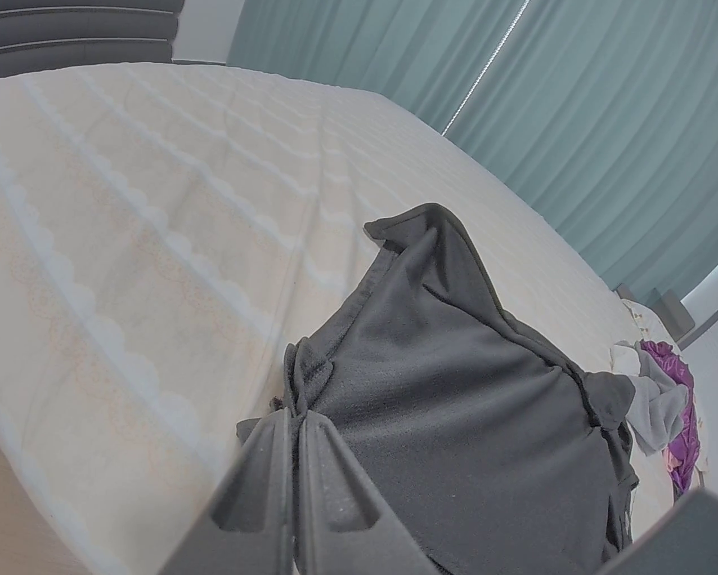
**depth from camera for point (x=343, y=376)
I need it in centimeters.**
I'd say 15.6 centimeters.

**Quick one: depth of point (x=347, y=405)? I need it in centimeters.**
Estimated at 14.8 centimeters.

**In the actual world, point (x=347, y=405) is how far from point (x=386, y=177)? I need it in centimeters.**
About 37.4 centimeters apart.

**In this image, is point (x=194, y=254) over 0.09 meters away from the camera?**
Yes

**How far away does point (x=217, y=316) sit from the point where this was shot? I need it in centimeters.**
Roughly 16.0 centimeters from the viewpoint.

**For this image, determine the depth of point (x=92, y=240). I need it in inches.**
Somewhere near 5.4 inches.

